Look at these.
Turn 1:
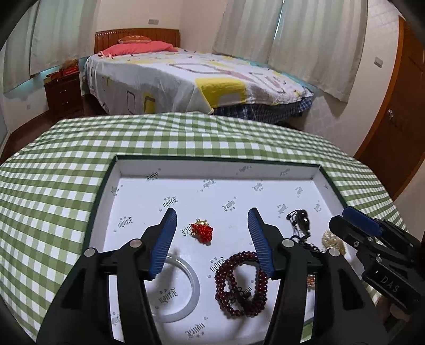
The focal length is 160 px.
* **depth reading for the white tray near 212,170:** 22.0 centimeters.
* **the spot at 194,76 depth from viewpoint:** 43.1 centimeters.
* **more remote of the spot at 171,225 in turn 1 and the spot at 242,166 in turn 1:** The spot at 242,166 in turn 1.
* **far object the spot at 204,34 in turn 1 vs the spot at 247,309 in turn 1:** The spot at 204,34 in turn 1.
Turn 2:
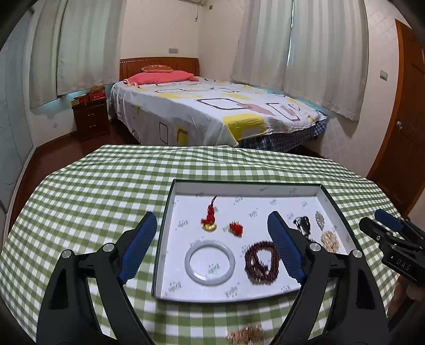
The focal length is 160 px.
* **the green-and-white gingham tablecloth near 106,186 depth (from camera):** 30.9 centimeters.
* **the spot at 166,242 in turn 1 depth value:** 9.1 centimeters.
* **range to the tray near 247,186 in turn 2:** 31.2 centimeters.
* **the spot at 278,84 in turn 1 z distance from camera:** 92.3 centimeters.
